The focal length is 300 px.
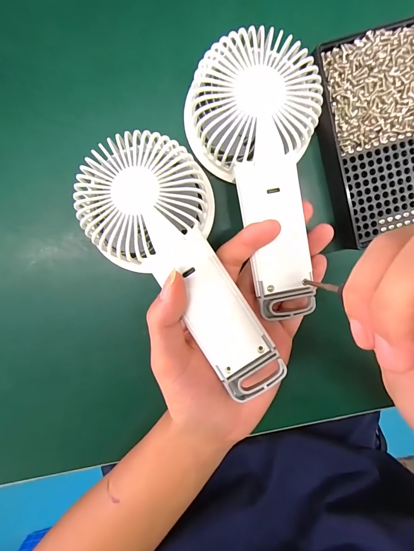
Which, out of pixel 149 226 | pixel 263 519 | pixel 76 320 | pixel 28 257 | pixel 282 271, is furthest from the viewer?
pixel 76 320

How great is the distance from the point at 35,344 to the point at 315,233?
464 millimetres

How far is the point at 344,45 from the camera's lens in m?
0.194

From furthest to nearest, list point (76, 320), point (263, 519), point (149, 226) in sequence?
point (76, 320) → point (263, 519) → point (149, 226)

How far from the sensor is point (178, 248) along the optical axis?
181 millimetres

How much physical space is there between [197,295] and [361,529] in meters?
0.244

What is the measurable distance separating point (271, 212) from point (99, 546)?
0.877 ft

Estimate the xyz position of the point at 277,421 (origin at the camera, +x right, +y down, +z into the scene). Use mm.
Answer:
(62, 129, 264)

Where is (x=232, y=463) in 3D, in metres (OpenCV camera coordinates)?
(0.024, 0.176, 0.281)

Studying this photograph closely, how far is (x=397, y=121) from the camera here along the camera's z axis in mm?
204

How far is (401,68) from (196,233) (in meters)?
0.172

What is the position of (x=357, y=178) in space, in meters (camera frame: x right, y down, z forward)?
(0.108, -0.070, 0.215)

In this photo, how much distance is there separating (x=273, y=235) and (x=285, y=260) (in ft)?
0.093

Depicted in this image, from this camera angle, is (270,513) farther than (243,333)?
Yes

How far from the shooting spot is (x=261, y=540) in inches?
10.39

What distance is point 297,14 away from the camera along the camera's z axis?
23.5 cm

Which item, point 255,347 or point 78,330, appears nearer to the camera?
point 255,347

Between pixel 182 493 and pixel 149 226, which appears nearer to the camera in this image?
pixel 149 226

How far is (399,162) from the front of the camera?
0.701ft

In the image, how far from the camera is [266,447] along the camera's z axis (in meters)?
0.292

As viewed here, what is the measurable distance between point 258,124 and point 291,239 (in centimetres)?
7.3

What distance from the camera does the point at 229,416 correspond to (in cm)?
19.6

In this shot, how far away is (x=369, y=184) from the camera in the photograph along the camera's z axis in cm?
21.5
